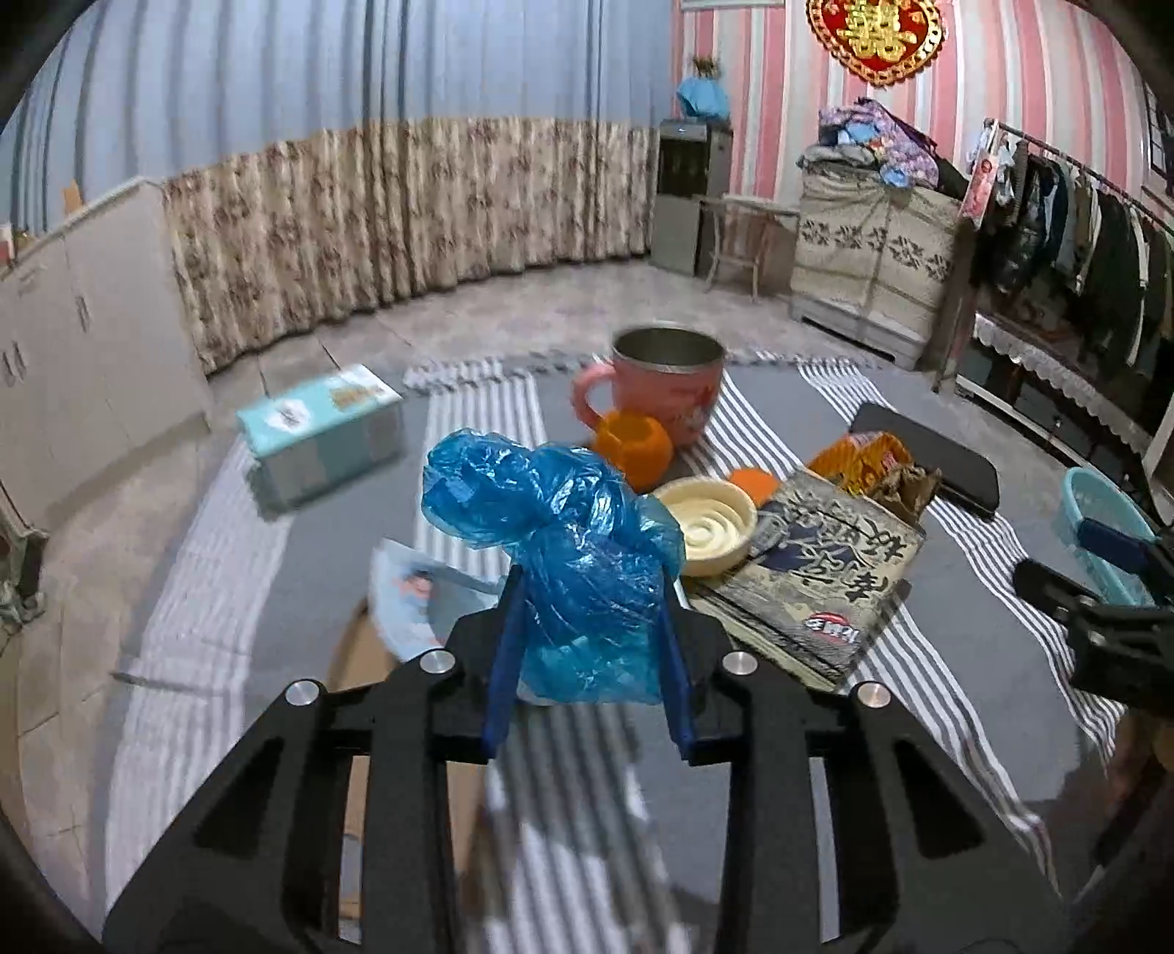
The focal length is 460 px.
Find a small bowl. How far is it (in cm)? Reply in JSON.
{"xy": [709, 523], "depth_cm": 24.4}
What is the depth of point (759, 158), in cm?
216.4
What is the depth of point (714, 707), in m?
0.067
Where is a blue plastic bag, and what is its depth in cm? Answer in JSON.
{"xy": [579, 566], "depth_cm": 11.3}
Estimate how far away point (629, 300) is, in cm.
212.8
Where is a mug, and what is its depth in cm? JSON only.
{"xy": [665, 386], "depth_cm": 27.0}
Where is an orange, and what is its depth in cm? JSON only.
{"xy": [632, 459], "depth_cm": 26.1}
